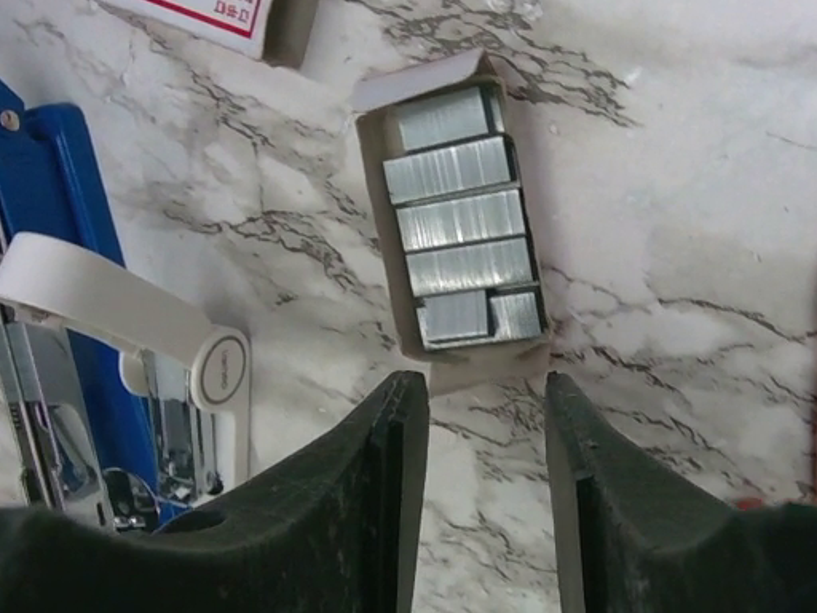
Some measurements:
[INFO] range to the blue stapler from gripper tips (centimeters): 15.0
